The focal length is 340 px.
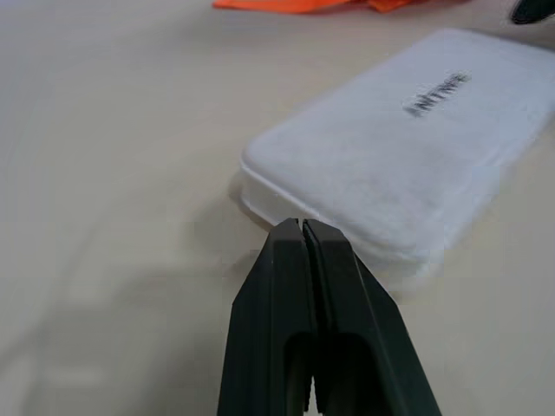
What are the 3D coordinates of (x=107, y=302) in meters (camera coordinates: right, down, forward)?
(-0.067, 0.037, 0.135)

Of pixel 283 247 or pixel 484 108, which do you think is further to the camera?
pixel 484 108

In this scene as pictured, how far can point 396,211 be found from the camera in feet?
0.355

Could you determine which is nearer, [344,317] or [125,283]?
[344,317]

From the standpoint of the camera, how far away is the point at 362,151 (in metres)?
0.129

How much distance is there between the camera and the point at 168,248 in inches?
5.86

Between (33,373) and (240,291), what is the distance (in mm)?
106

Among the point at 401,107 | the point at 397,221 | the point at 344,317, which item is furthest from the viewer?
the point at 401,107

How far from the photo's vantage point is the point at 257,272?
0.233 feet

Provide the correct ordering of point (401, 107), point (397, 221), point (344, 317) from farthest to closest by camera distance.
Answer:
point (401, 107) > point (397, 221) > point (344, 317)

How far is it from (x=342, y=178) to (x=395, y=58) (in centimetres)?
11.2

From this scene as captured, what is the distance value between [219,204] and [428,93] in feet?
0.371

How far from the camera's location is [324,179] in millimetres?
120

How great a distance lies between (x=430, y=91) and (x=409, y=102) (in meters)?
0.017

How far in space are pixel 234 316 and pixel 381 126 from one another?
4.22 inches

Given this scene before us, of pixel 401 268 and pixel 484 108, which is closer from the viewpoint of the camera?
pixel 401 268

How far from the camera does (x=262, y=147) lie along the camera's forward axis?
0.441 feet

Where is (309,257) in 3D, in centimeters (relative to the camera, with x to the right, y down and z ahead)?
(0.7, 1.1, 7.5)

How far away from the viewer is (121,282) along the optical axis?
0.140 meters

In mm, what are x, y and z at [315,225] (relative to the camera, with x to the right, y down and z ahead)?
(9, 4, 85)

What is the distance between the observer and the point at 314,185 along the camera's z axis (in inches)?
4.64

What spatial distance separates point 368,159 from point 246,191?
0.049 meters

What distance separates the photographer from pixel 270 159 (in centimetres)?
12.9
